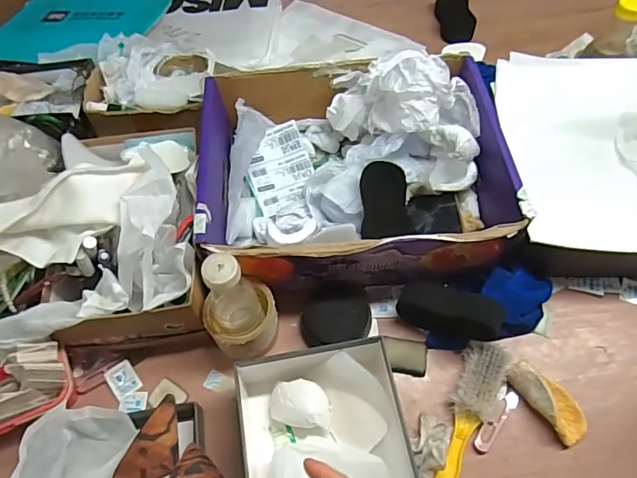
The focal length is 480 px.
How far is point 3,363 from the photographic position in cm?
56.9

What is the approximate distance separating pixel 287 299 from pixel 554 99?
1.756 feet

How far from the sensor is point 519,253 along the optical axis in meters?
0.62

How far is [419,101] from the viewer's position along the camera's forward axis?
63.5 centimetres

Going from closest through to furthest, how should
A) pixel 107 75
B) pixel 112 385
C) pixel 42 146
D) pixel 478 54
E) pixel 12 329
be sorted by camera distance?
pixel 12 329
pixel 112 385
pixel 42 146
pixel 107 75
pixel 478 54

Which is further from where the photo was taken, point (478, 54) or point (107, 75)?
point (478, 54)

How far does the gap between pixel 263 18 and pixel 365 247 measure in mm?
616

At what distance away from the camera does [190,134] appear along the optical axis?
717 millimetres

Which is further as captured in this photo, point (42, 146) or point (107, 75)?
point (107, 75)

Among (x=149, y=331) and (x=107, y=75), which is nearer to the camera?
(x=149, y=331)

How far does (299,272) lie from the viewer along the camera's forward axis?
2.071 ft

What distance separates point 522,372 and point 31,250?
62.5 cm

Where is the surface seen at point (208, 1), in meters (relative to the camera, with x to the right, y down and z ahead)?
(-0.232, -0.498, 1.002)

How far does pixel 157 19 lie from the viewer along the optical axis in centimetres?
97.8

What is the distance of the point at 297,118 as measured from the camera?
775 millimetres

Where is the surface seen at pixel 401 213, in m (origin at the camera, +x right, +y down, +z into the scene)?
(0.110, -0.034, 0.642)

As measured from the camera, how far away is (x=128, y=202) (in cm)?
57.2

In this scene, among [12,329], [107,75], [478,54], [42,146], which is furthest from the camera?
[478,54]

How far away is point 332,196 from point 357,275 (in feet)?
0.39

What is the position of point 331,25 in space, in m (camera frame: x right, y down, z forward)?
(0.027, -0.436, 0.981)

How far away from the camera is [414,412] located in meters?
0.60

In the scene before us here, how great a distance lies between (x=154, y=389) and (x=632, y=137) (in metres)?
0.75

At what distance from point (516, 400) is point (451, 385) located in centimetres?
7.8
